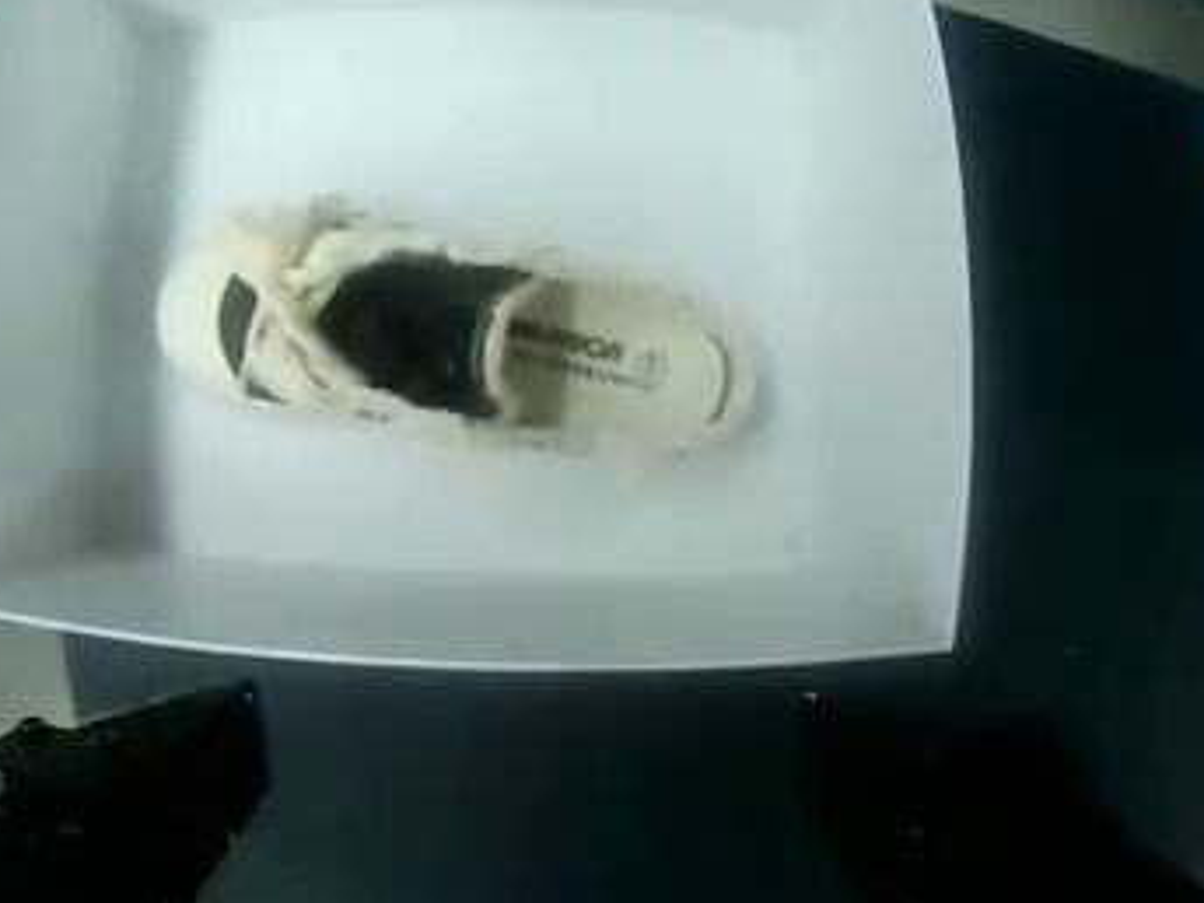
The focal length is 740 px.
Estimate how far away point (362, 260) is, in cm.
27.4
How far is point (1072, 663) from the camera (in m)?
0.344
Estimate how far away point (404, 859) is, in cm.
34.9
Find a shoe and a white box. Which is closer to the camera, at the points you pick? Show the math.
Shoe: pixel (313, 309), depth ≈ 27.6 cm
White box: pixel (638, 54), depth ≈ 34.2 cm
Comparison: 27.6 < 34.2
Answer: shoe
